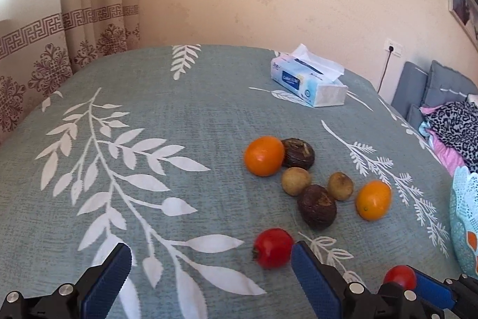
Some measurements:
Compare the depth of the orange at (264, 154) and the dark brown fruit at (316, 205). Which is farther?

The orange

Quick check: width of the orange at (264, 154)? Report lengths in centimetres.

3.9 centimetres

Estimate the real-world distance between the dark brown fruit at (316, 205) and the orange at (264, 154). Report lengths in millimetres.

64 millimetres

